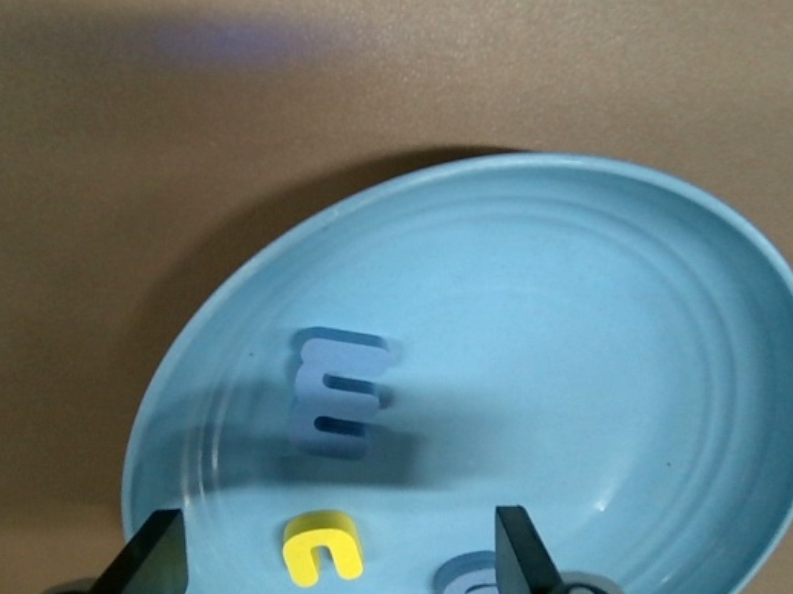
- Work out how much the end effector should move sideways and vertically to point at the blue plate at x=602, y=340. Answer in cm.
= right 7.6, then up 4.8
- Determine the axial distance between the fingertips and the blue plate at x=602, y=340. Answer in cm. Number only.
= 1.5
